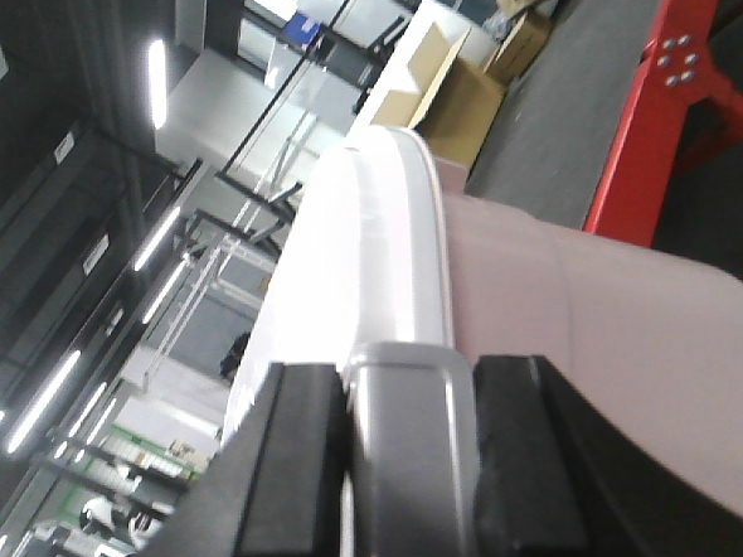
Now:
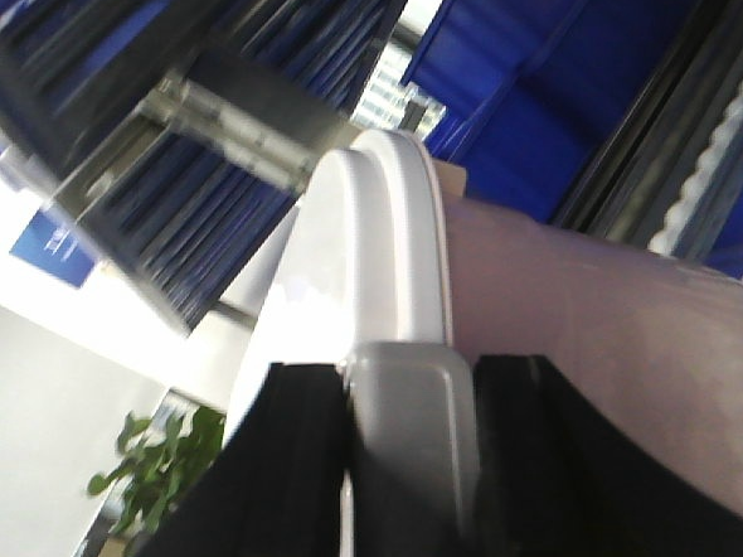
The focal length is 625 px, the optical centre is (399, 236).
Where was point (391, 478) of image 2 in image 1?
[389, 484]
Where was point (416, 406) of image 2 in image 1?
[415, 411]
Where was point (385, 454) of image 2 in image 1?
[385, 458]
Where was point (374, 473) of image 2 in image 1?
[373, 479]
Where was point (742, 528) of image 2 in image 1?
on the gripper
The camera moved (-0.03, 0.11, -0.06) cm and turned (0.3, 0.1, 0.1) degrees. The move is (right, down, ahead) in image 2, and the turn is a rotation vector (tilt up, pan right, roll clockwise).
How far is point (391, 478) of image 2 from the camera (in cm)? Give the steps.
Same point in image 1: (389, 484)
Lens distortion: small
Corrected for the turn = (389, 484) rotated by (-0.3, -0.1, -0.1) degrees = (388, 488)
Shift in y = 488 - 478 = 10 px
Pixels from centre = 488 - 236 = 252 px
Depth = (focal length * move down - pixels from centre * move ahead) / shift = (625 * 0.11 - 252 * (-0.06)) / 10 = (68.75 - (-15.12)) / 10 = 83.87 / 10 = 8.4 cm
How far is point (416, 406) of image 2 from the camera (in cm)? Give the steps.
Same point in image 1: (415, 411)
Lens distortion: small
Corrected for the turn = (415, 411) rotated by (-0.3, -0.1, -0.1) degrees = (414, 414)
Shift in y = 414 - 406 = 8 px, too small to triangulate
Depth ~ 9.9 cm
